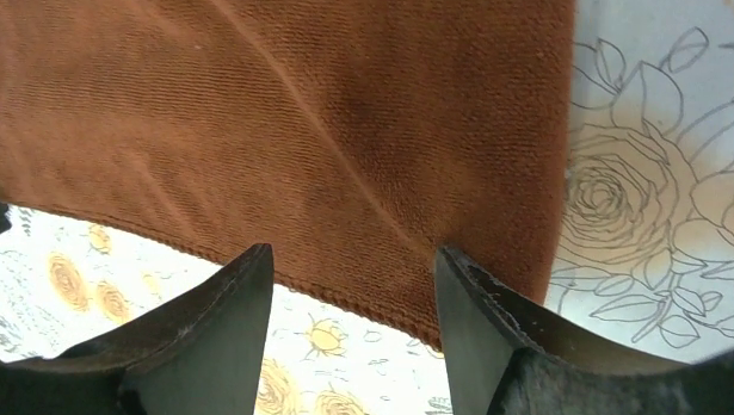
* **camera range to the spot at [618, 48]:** 4.9 inches
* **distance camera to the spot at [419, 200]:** 6.0 inches
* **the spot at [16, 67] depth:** 8.7 inches
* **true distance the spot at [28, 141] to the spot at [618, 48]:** 9.5 inches
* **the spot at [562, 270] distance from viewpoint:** 5.9 inches
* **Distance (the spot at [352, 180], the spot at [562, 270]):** 2.7 inches
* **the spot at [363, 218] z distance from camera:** 6.6 inches
